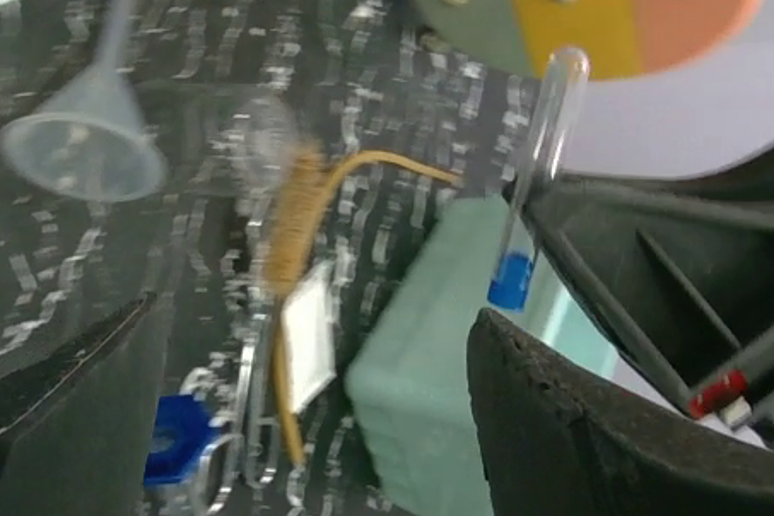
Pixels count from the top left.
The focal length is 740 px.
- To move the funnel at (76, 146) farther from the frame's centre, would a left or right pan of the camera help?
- Right.
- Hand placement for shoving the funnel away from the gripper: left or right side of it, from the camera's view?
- Right.
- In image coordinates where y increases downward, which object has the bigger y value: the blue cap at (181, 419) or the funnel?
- The blue cap.
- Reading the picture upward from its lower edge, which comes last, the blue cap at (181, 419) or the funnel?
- The funnel.
